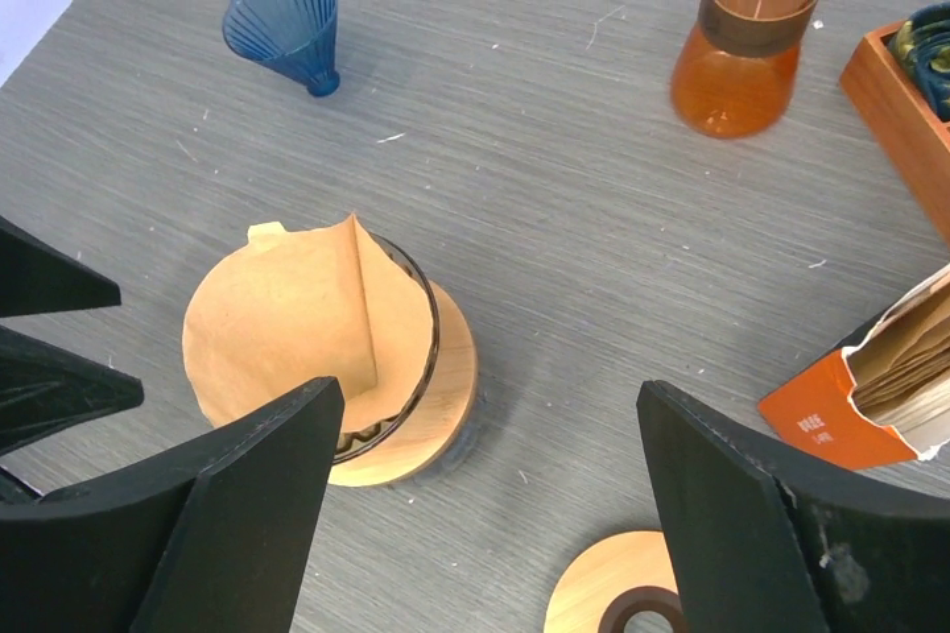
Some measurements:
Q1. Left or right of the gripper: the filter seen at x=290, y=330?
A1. left

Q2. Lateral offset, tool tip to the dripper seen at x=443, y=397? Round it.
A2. left: 2 cm

